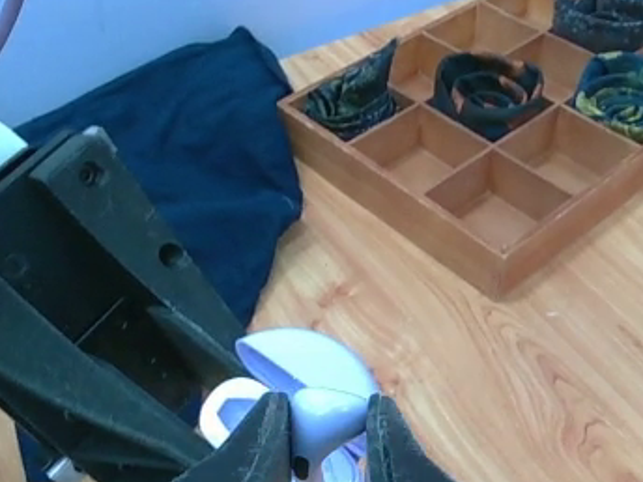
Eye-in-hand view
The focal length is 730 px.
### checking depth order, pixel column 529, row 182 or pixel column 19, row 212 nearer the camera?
pixel column 19, row 212

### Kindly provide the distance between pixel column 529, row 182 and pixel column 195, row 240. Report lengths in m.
roughly 0.265 metres

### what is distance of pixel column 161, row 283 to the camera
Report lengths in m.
roughly 0.215 metres

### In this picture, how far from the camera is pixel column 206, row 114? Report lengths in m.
roughly 0.668 metres

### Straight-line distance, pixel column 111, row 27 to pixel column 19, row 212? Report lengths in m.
roughly 0.561 metres

